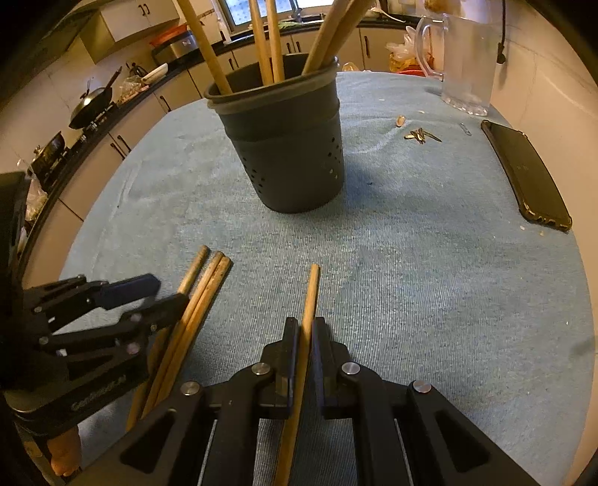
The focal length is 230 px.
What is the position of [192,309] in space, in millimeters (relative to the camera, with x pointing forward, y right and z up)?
(144, -77, -31)

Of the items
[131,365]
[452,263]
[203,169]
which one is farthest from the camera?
[203,169]

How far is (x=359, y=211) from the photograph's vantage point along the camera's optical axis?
159mm

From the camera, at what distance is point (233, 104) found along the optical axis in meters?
0.089

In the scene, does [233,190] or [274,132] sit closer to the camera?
[274,132]

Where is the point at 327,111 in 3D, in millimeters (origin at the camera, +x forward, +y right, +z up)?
(107, 14, 85)

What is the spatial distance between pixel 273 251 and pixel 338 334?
71 millimetres

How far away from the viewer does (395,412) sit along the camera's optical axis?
0.204 feet

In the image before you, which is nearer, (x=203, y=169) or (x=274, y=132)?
(x=274, y=132)

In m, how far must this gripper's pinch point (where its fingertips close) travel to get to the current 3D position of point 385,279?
0.056

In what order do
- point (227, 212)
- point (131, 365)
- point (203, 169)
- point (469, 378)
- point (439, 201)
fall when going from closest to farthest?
point (131, 365)
point (469, 378)
point (439, 201)
point (227, 212)
point (203, 169)

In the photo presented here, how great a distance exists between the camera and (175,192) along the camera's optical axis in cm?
21.9

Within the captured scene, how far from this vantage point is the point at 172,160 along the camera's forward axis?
26.1cm

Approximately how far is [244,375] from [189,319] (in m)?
0.087

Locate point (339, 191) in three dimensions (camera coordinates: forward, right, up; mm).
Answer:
(170, 28, 56)

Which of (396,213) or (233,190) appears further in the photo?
(233,190)

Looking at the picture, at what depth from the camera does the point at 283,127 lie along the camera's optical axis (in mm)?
104

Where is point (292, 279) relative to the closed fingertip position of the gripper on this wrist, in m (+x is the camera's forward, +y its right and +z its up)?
(0.016, -0.008, 0.027)

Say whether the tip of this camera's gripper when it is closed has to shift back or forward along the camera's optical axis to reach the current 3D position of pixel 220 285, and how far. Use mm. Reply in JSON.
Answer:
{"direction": "forward", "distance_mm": 24}

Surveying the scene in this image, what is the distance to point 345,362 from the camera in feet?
0.285

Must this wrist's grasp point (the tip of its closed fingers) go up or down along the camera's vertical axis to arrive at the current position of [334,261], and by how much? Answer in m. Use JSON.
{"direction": "up", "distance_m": 0.038}

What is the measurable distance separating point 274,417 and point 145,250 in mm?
200

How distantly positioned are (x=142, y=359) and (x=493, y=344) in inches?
7.53

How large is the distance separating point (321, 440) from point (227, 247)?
0.145m

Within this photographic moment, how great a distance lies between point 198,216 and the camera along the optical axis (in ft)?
0.625

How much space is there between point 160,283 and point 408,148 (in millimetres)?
253

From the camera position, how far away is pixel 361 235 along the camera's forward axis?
0.150 m
